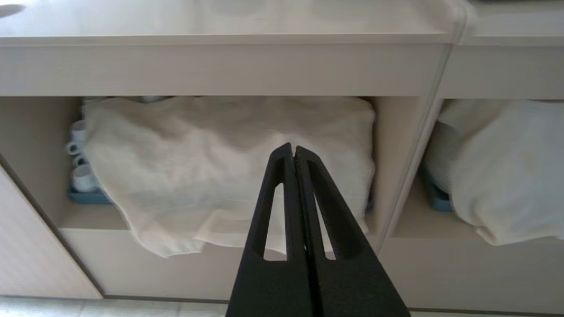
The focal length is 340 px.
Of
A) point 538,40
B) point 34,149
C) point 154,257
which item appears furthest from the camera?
point 154,257

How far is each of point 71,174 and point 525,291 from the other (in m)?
1.289

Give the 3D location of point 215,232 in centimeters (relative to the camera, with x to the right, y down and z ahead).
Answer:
(-16.1, 17.9, 82.3)

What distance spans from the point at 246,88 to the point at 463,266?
0.737 m

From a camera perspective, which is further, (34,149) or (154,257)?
(154,257)

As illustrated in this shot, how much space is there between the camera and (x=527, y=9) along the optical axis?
1.832ft

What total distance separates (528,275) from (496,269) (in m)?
0.095

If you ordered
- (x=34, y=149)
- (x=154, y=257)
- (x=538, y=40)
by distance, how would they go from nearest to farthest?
(x=538, y=40)
(x=34, y=149)
(x=154, y=257)

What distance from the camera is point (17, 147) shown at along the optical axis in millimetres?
717

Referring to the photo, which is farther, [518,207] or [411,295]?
[411,295]

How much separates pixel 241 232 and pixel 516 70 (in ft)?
2.022

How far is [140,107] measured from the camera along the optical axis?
0.860 m

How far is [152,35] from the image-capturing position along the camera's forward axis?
498 mm

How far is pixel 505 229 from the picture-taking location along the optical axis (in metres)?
0.809

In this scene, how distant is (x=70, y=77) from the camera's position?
547 millimetres

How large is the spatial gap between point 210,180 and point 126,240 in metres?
0.288

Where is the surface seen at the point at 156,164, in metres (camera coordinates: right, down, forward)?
(-0.303, 0.014, 0.813)

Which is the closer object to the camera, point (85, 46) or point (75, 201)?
point (85, 46)

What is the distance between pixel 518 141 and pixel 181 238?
0.782 metres

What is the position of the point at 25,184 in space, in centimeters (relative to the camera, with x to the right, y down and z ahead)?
(-57.6, 5.8, 73.6)

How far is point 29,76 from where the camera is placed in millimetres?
549

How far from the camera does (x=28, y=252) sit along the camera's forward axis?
881 millimetres

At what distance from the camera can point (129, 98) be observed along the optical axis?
87.3cm
